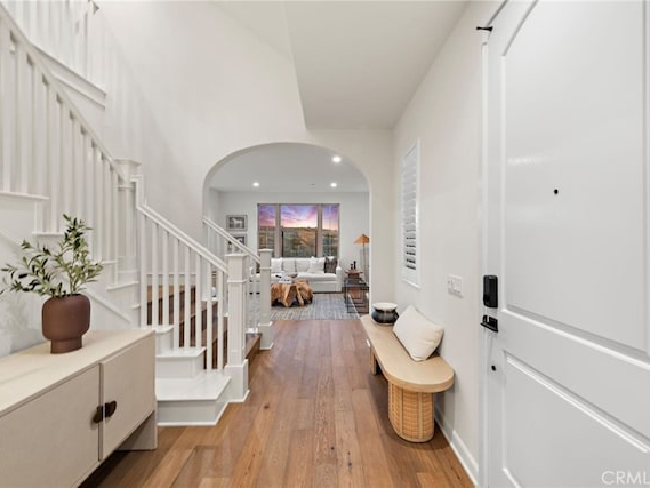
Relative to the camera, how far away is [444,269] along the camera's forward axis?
1.84 metres

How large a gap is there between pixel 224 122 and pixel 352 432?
326 cm

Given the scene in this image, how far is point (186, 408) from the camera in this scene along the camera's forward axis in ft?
6.71

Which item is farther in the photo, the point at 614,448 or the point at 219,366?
the point at 219,366

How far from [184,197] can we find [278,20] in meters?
2.19

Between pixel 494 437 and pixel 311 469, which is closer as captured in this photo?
pixel 494 437

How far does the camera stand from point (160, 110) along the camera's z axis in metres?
3.29

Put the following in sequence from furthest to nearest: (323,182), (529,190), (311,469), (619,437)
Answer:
(323,182) > (311,469) > (529,190) > (619,437)

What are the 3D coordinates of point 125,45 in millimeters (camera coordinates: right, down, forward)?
(-2274, -2267, 3352)

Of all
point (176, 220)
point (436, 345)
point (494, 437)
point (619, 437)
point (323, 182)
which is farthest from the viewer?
point (323, 182)

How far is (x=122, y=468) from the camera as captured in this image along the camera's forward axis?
166cm

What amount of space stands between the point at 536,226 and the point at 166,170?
3487mm

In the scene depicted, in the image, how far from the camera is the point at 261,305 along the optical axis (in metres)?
3.54

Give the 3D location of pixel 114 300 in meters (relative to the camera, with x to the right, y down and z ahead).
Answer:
(-1.52, 0.41, 2.13)

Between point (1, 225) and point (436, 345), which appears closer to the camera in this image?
point (1, 225)

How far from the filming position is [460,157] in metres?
1.62

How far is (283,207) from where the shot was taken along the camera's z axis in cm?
874

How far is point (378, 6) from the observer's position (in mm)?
1561

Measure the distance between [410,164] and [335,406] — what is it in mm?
2134

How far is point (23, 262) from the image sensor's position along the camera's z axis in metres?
1.40

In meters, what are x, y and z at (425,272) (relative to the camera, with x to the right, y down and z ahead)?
(0.78, 0.22, 2.20)

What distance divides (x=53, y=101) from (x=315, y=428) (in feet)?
8.63

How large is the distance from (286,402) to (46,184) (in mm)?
2141
